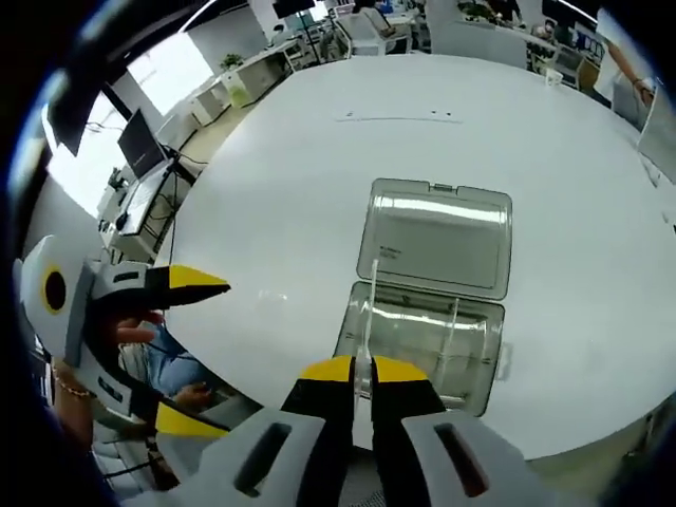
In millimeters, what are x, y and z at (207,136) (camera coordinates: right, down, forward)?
(-2473, -2013, 2702)

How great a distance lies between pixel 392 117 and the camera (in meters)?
0.418

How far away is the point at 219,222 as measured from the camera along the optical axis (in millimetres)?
417

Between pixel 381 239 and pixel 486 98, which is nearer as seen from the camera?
pixel 381 239

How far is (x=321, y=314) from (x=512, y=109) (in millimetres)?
636

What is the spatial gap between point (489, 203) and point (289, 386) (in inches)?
12.90

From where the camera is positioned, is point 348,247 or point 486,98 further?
point 486,98

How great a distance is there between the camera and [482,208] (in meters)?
0.211

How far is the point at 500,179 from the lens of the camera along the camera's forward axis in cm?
29.1

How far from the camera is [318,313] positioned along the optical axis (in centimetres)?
27.9

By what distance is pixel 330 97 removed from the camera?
54.1 centimetres

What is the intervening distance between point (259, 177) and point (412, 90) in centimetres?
46.3

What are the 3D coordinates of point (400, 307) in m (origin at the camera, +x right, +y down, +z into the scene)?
(0.054, 0.060, 0.255)

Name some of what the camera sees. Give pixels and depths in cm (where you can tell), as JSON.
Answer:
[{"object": "divider", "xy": [369, 306]}, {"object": "open fixture", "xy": [423, 338], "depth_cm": 23.4}, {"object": "worktop", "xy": [285, 190], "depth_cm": 39.4}]

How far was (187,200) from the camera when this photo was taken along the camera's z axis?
523 millimetres

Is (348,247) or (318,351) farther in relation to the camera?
(348,247)

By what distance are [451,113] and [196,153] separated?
3.610 metres

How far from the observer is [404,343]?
9.31 inches
